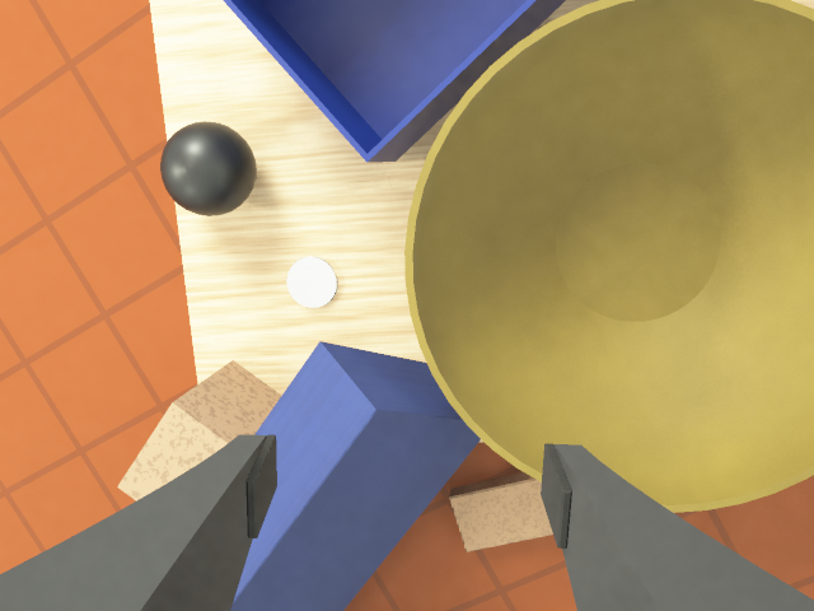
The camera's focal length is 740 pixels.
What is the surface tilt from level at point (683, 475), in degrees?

72

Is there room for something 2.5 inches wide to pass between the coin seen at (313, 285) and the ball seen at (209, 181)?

nope

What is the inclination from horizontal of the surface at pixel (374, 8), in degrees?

0

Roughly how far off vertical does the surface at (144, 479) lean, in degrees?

90

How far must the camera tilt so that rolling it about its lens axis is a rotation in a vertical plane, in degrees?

76

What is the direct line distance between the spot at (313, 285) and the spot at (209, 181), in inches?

2.7

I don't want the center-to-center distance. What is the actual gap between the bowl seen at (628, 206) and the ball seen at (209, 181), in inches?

3.2

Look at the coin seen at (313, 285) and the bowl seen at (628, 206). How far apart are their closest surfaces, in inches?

2.5

